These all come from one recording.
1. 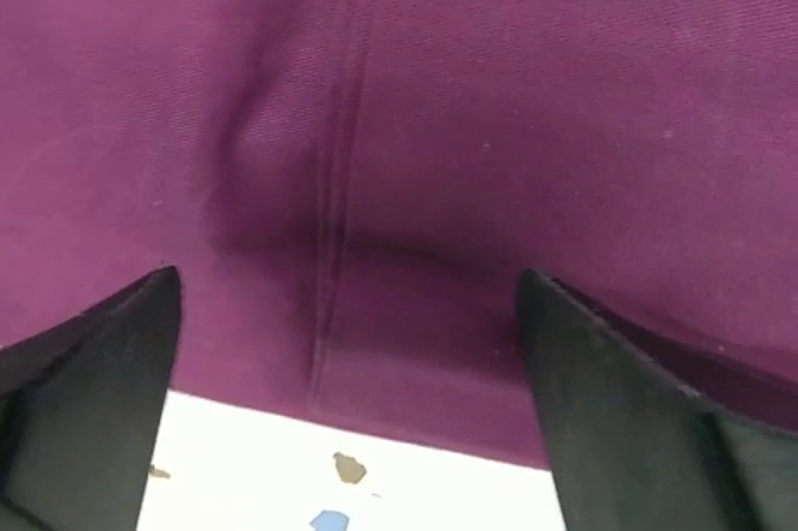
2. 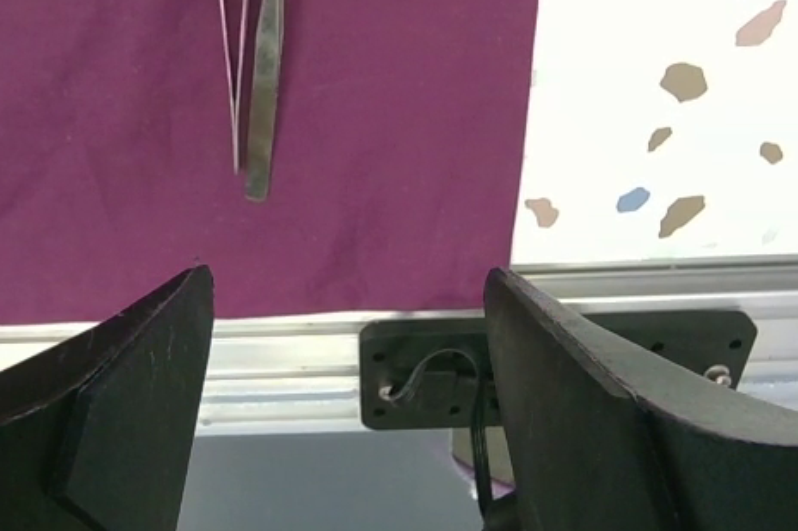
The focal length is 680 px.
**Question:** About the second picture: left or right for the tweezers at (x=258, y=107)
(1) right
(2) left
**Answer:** (2)

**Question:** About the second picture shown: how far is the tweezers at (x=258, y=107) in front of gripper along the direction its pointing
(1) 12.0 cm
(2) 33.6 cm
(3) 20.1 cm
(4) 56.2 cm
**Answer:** (1)

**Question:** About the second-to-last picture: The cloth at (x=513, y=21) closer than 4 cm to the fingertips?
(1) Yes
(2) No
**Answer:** (2)

